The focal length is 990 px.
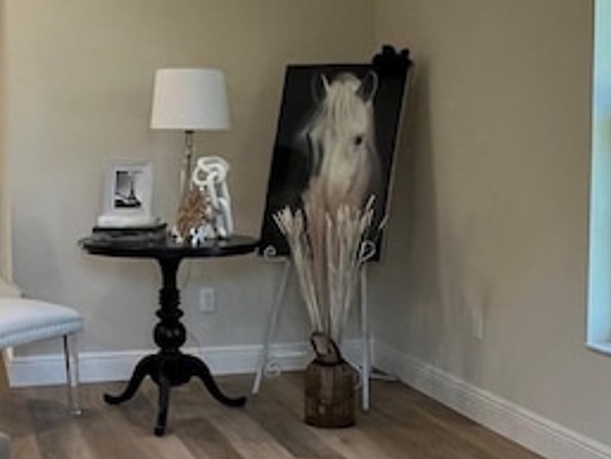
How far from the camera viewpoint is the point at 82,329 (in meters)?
4.39

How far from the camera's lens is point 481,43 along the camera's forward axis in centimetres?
410

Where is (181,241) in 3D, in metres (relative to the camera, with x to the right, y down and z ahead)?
(-0.52, 0.05, 4.13)

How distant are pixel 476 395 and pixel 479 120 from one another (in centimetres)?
114

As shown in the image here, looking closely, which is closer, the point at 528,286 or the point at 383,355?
the point at 528,286

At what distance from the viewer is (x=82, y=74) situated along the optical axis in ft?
14.8

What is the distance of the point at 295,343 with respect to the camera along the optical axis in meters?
5.03

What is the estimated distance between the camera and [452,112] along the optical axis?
436 centimetres

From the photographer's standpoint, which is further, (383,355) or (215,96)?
(383,355)

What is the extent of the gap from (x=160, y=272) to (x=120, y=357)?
469 mm

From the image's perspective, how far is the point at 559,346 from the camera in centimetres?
366

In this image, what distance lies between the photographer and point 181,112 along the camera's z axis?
4.20 meters

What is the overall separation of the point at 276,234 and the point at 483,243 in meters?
1.00

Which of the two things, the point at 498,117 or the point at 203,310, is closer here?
the point at 498,117

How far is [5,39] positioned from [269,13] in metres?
1.27

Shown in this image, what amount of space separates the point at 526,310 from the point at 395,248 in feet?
3.82

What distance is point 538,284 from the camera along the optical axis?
12.4ft

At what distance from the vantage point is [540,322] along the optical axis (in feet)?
12.4

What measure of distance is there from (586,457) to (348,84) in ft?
6.41

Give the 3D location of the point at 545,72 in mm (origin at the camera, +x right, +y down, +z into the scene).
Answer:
(860, -569, 3691)

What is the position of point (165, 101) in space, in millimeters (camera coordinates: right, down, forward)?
(-607, -553, 4221)
